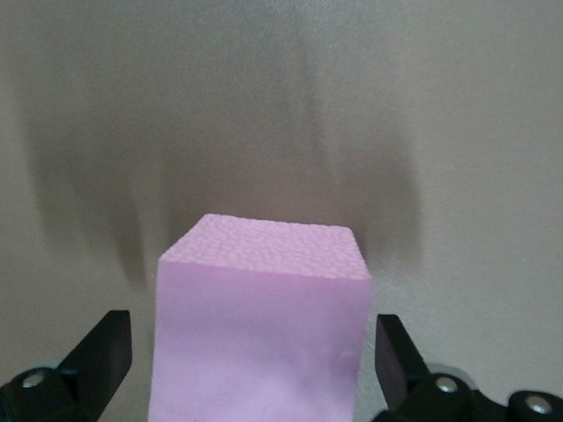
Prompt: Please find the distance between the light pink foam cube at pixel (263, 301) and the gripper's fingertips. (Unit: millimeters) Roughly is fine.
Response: 58 mm

